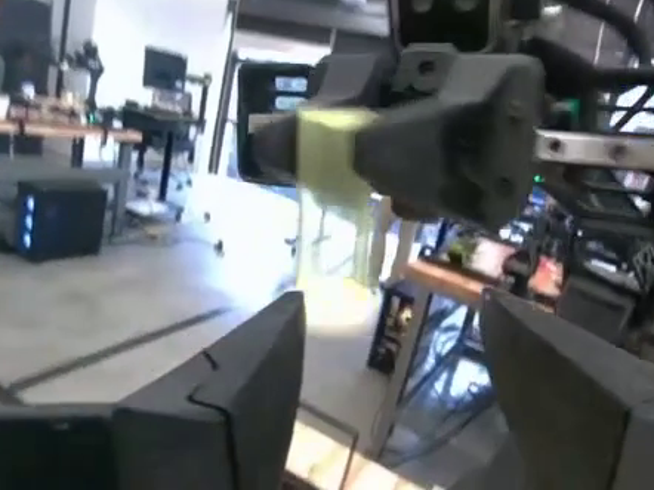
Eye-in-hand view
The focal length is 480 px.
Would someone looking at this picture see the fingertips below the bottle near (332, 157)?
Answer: yes
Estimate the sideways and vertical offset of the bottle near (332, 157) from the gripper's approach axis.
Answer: left by 14 millimetres and up by 30 millimetres
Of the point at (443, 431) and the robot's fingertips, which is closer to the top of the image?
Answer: the robot's fingertips
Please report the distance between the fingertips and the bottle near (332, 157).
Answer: 43 millimetres
